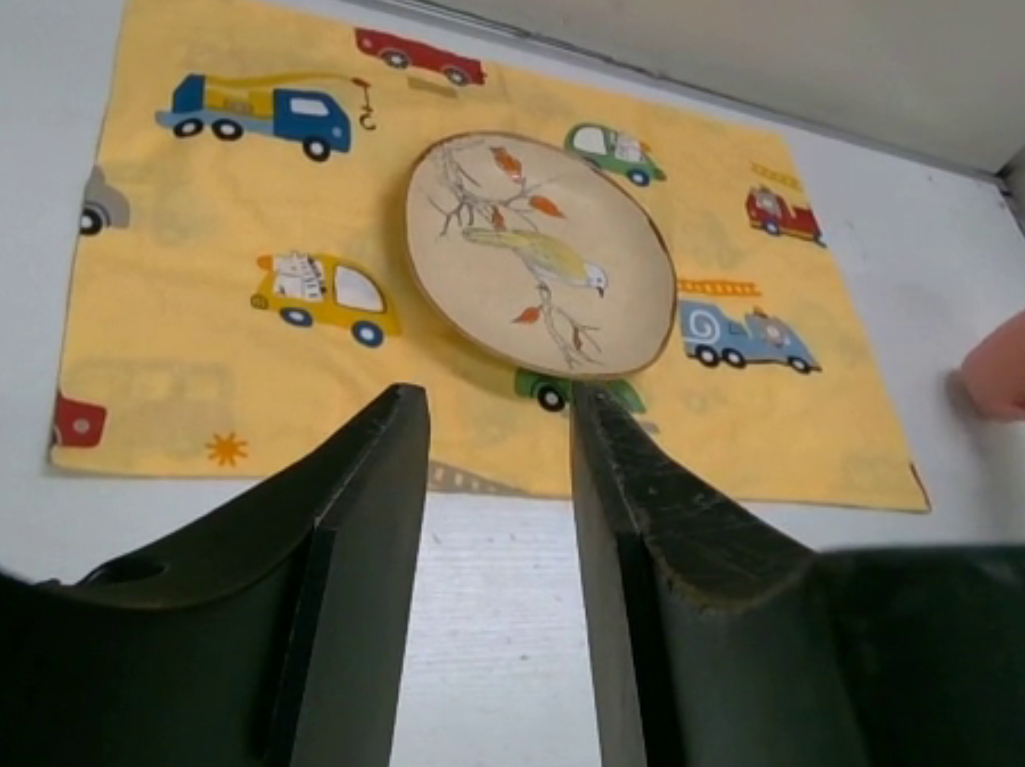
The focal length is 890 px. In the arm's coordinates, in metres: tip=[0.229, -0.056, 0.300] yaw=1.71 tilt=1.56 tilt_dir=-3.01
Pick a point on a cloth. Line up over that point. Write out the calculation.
Cloth: pixel (244, 299)
Spot straight below the gripper: (223, 753)
Error right in the picture ≈ -0.034 m, ignoring height (the point only appears right of the landing spot because of the viewpoint)
Error up in the picture ≈ 0.225 m
Picture right, in the arm's axes = (cos(yaw), sin(yaw)) = (cos(1.71), sin(1.71)) = (-0.139, 0.990)
Picture up, in the arm's axes = (-sin(yaw), cos(yaw)) = (-0.990, -0.139)
Move = error right × picture right + error up × picture up = -0.034 × (-0.139, 0.990) + 0.225 × (-0.990, -0.139) = (-0.218, -0.065) m
Target = tip + move = (0.229, -0.056) + (-0.218, -0.065) = (0.011, -0.121) m
Length of the move = √((-0.218)² + (-0.065)²) = 0.227 m
Lined up before moving (within 0.02 m)? 0.227 ≥ 0.02, so no
